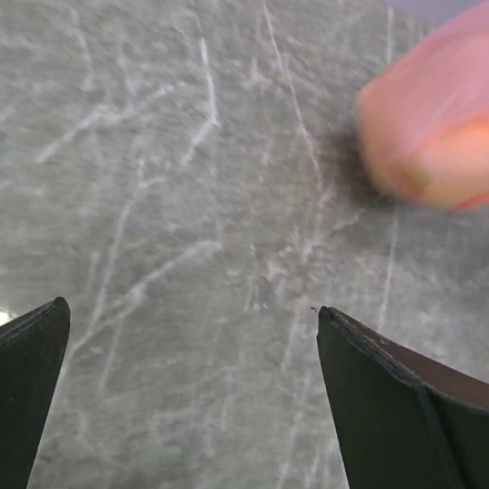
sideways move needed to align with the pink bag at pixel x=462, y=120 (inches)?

7.5 in to the right.

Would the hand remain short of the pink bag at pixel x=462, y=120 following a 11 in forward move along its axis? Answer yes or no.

No.

